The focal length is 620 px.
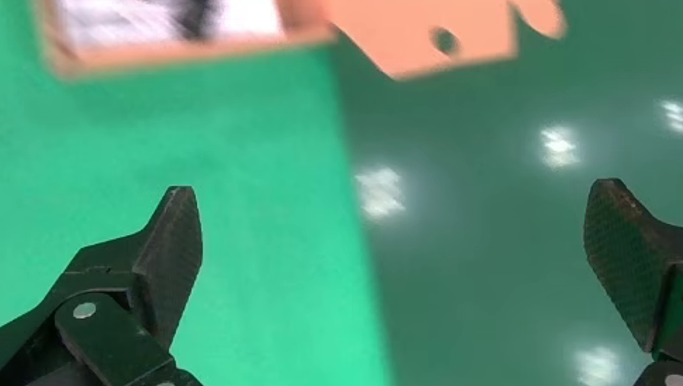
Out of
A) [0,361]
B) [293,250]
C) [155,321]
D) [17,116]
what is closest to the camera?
[0,361]

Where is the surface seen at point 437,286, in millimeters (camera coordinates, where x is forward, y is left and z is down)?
(543, -84, 82)

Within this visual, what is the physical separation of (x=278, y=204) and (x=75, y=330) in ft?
1.196

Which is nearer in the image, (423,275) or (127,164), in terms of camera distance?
(127,164)

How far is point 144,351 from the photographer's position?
3.61 inches

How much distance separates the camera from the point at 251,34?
458 millimetres

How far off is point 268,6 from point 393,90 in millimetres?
128

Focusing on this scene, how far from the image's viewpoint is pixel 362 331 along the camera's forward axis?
498 millimetres

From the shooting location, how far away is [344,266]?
49.1 cm

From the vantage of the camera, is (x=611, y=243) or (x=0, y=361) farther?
(x=611, y=243)

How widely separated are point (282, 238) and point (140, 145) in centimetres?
12.3

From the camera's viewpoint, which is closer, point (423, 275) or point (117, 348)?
point (117, 348)

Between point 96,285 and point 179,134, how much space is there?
325mm

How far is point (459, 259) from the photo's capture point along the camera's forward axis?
560mm

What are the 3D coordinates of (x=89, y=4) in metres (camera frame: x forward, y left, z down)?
(0.394, 0.163, -0.122)

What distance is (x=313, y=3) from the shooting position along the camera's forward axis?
475 millimetres

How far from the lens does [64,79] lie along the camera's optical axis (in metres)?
0.384

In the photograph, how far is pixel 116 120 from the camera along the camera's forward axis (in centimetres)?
40.0

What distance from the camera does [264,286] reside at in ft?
1.480

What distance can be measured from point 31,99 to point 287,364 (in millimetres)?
252

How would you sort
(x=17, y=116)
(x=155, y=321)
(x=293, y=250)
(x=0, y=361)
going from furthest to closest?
(x=293, y=250) > (x=17, y=116) > (x=155, y=321) > (x=0, y=361)

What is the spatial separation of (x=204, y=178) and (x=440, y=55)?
0.693ft

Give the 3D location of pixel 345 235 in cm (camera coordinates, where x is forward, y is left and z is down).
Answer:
(49.3, -0.4, 3.4)
